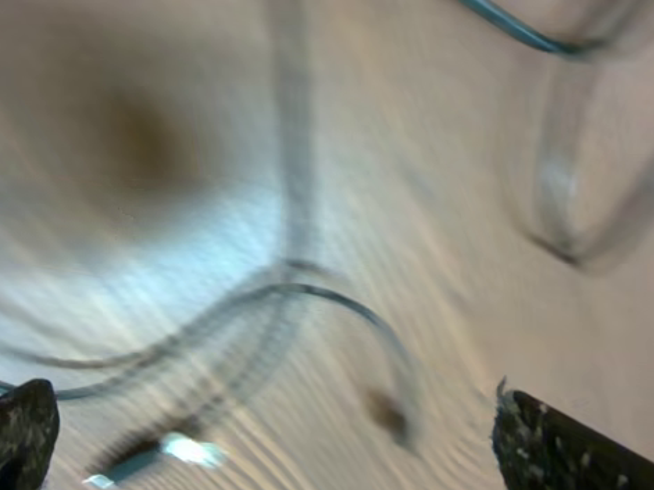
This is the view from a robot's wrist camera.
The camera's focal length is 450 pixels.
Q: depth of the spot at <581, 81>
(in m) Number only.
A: 0.241
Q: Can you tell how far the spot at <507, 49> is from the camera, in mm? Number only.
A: 212
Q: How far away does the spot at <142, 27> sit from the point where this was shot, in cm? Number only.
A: 13.8
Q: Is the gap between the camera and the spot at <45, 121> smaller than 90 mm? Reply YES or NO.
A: NO
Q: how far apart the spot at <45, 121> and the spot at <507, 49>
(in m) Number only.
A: 0.193
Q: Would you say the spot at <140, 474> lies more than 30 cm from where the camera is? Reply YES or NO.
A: NO
